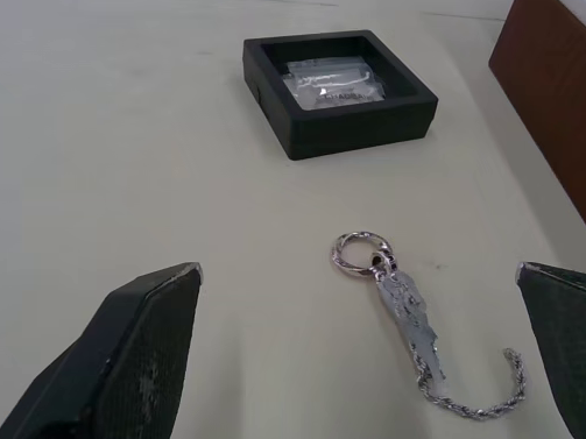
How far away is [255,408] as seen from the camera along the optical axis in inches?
4.62

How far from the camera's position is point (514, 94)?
0.233 metres

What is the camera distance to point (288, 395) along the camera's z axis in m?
0.120

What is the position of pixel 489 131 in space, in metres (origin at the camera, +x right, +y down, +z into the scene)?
(0.094, -0.043, 0.217)

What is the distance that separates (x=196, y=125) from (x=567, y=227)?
0.158 m

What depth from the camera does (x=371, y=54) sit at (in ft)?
0.752

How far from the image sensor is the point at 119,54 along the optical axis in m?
0.239

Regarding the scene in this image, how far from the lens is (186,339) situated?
94mm

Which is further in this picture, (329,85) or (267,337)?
(329,85)

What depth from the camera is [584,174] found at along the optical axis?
0.176 metres

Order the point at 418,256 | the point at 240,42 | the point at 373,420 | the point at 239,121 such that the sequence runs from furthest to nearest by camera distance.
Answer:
the point at 240,42
the point at 239,121
the point at 418,256
the point at 373,420

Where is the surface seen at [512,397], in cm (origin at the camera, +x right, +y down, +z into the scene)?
(6.1, 5.0, 12.3)

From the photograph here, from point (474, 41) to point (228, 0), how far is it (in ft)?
0.514

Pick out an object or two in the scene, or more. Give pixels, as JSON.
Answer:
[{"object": "chain", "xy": [421, 339]}]

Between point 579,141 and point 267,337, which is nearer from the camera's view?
point 267,337

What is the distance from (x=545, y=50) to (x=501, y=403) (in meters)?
0.165

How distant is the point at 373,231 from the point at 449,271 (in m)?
0.030

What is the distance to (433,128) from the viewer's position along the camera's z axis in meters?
0.215
